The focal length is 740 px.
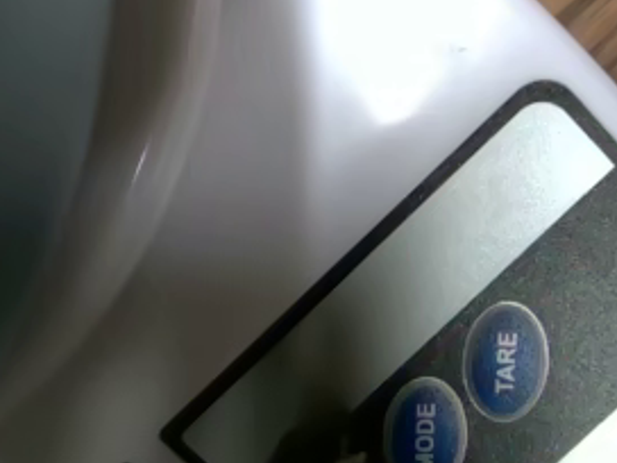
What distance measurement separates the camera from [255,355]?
96 millimetres

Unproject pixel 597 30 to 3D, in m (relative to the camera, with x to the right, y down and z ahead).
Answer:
(0.044, -0.030, 0.109)

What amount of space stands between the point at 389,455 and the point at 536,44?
0.182 ft

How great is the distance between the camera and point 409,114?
91 mm

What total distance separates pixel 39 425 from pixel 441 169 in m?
0.061

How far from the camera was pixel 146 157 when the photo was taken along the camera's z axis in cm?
9.5

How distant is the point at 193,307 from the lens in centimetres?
9.6

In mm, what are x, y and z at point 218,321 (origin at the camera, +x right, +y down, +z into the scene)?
(-11, 11, 95)

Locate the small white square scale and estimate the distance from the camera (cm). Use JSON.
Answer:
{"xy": [357, 23], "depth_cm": 9.1}

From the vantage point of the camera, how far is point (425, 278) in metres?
0.093

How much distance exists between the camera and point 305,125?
0.304 ft

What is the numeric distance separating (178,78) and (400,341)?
4.4 centimetres

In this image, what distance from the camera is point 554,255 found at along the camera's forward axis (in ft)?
0.302

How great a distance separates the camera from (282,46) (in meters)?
0.092

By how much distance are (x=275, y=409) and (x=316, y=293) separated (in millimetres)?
16
